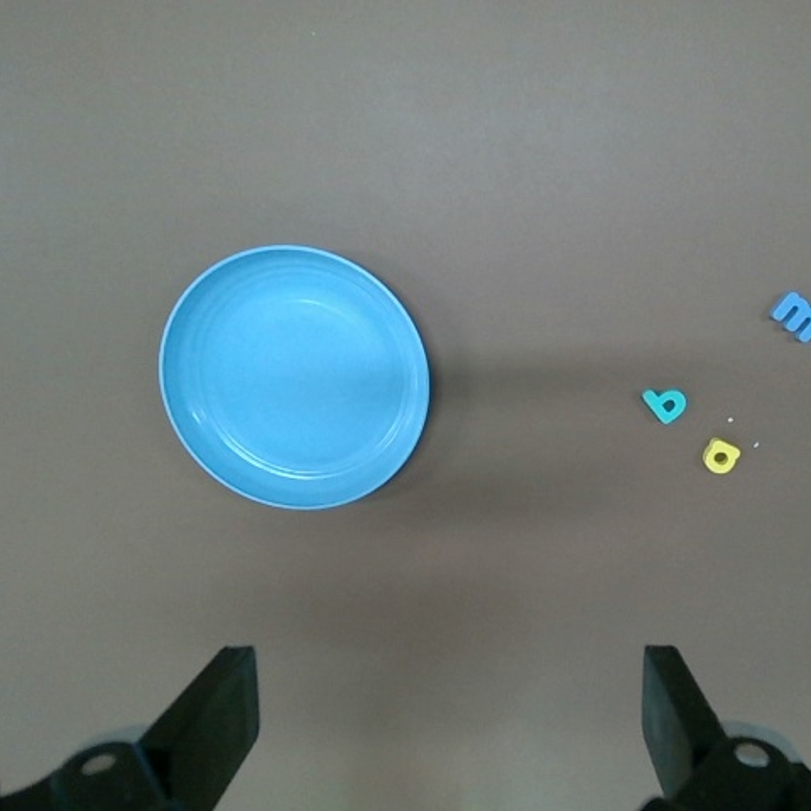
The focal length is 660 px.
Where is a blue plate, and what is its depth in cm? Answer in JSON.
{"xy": [294, 364], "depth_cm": 49.5}
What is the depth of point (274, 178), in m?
0.47
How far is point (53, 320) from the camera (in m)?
0.49
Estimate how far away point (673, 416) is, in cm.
50.5
